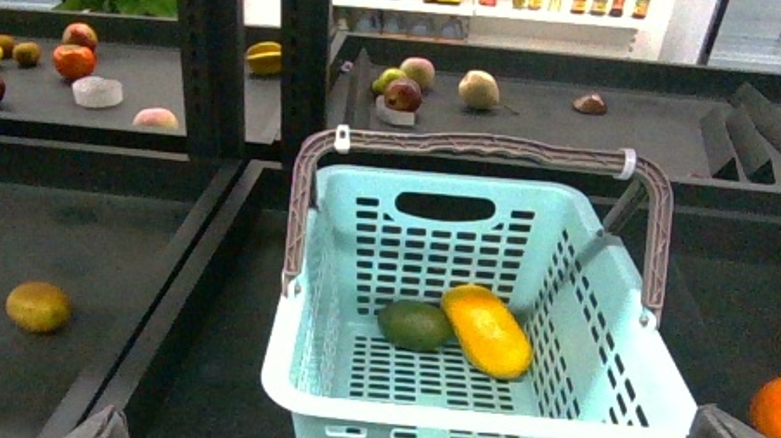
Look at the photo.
Scanning this photo from bottom to top, which do you reach first, the handle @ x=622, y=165 or the yellow fruit @ x=492, y=338?
Answer: the yellow fruit
To approach the handle from the side facing the yellow fruit @ x=492, y=338, do I come in from the right or left, in the camera view?
Answer: left
To slide the handle to the horizontal centre of the photo, which way should it move, right or left?
Answer: left
